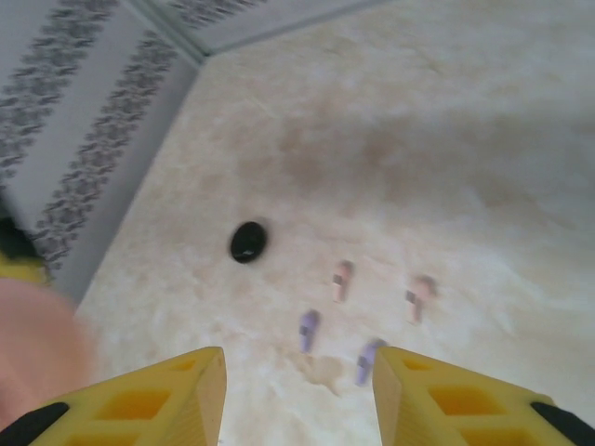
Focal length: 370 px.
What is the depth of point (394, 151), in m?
0.351
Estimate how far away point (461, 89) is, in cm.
33.3
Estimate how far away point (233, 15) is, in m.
0.649
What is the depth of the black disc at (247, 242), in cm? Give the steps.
Real size ≈ 4.7 cm
Edge pixels: (237, 260), (259, 224)
Size in pixels = √((259 - 237)² + (260 - 224)²) = 42 px
Distance = focal length · real size / size in pixels = 370 · 4.7 / 42 = 41.4 cm
